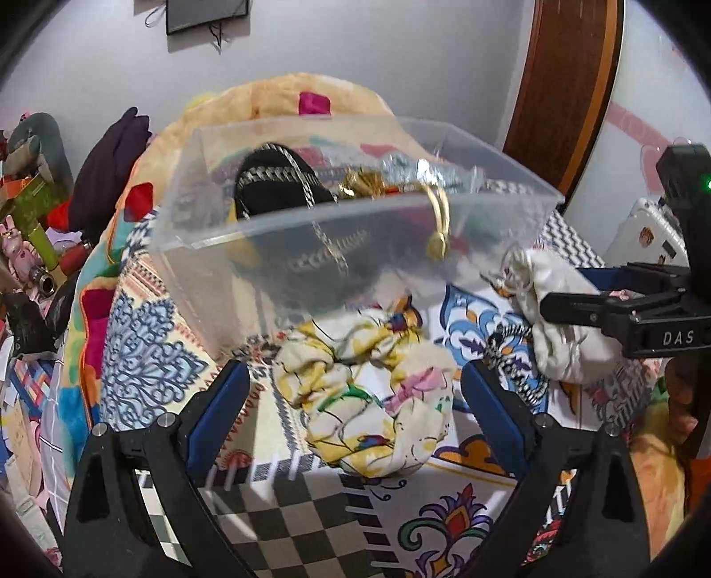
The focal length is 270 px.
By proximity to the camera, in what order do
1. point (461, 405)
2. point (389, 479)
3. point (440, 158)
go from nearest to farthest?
point (389, 479) < point (461, 405) < point (440, 158)

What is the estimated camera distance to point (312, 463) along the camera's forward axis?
4.00 inches

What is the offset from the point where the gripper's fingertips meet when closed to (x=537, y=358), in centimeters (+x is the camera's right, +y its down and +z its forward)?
(11.3, 1.0, 0.8)

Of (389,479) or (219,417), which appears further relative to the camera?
(389,479)

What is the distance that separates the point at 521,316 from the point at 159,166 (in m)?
0.68

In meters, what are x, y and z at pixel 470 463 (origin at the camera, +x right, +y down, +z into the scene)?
(0.055, 0.086, 0.104)

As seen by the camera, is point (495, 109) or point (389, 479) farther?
point (495, 109)

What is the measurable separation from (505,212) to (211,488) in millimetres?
210

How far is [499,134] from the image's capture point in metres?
1.82

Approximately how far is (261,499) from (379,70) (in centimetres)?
174.9

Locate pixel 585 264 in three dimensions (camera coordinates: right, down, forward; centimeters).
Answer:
(27.3, -2.7, 24.1)

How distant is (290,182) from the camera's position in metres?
0.14

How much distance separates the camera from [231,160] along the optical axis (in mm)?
206

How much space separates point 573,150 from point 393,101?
126.4 centimetres

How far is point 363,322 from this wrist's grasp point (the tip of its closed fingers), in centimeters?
1.8

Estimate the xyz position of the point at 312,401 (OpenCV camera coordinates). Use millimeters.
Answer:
(-19, 48, 106)

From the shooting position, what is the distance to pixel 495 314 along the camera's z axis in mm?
170

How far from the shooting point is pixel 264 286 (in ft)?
0.37

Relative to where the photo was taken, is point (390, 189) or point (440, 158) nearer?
point (390, 189)

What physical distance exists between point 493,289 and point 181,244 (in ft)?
0.64

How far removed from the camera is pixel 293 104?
0.54 meters

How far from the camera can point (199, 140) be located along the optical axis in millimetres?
160

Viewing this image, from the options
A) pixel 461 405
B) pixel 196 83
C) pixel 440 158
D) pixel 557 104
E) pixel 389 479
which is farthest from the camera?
pixel 557 104

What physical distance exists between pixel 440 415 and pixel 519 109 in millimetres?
2368

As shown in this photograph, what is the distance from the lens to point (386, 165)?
0.19 m

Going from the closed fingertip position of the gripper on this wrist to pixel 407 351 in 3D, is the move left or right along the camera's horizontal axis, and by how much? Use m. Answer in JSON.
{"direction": "right", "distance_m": 0.025}

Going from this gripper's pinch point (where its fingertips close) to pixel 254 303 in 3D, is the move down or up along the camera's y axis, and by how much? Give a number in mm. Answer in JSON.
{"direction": "up", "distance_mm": 27}
